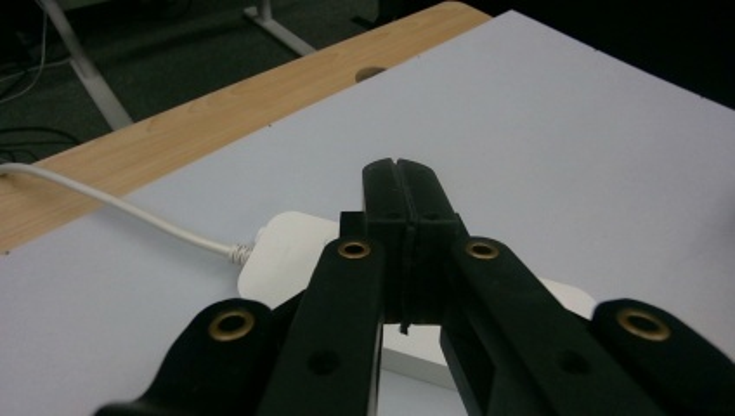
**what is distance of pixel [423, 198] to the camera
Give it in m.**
0.096m

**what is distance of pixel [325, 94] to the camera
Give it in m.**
0.401m

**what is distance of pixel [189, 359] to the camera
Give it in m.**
0.055m

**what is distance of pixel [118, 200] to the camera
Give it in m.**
0.248m

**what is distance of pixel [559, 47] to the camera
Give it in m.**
0.466m

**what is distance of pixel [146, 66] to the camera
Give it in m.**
1.457m

